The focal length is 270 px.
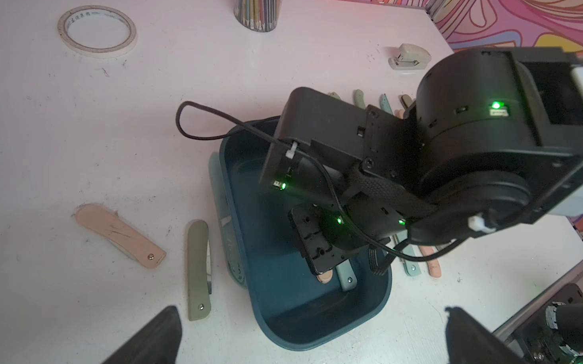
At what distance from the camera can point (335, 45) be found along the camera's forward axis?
545 mm

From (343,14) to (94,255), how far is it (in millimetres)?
631

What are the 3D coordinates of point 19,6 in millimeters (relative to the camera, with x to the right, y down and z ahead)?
(-371, -226, 383)

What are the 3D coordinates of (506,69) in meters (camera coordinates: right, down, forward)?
(0.110, -0.054, 0.126)

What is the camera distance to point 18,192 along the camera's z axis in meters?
0.296

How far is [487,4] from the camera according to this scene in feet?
2.117

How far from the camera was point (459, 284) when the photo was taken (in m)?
0.389

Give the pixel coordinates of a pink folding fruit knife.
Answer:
(325, 278)

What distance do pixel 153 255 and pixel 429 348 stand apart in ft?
1.149

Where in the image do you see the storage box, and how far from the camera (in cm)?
[299, 320], 30.4 cm

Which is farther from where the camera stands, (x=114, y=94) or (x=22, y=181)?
(x=114, y=94)

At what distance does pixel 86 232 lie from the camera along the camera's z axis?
0.298 meters

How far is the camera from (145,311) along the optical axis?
0.284 m

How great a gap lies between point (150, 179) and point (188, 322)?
0.528 feet

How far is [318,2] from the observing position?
0.596m

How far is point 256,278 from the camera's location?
320 millimetres

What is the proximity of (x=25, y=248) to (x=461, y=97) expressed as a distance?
1.273 ft

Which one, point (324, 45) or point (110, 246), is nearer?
point (110, 246)

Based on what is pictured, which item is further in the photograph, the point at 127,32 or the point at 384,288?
the point at 127,32

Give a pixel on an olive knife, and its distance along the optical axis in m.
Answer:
(197, 270), 0.306 m
